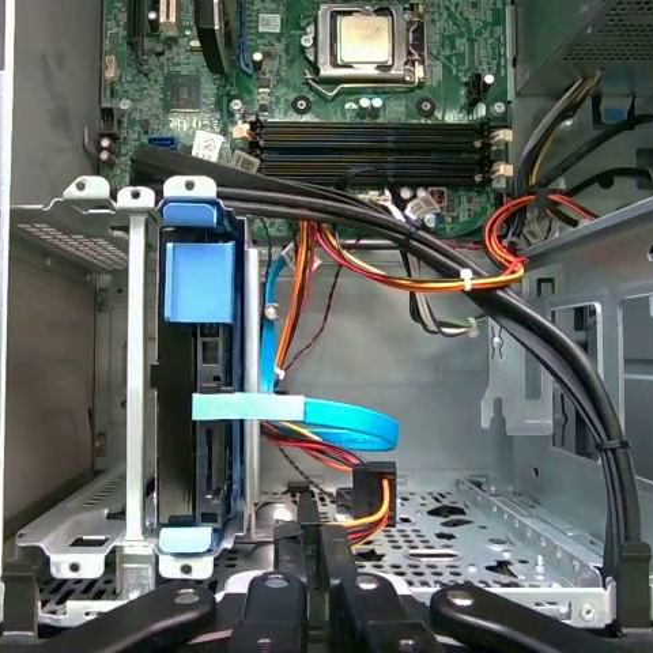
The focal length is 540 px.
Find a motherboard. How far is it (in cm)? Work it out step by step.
Location: (350, 94)
Opposite edges: (102, 119), (509, 119)
Size in pixels = 509 - 102 = 407 px
Physical size ≈ 24.1 cm
Distance from the camera = focal length · physical size / size in pixels = 540 · 24.1 / 407 = 32.0 cm
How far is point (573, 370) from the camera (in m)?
0.211
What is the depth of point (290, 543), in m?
0.150
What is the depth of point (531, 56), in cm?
31.2
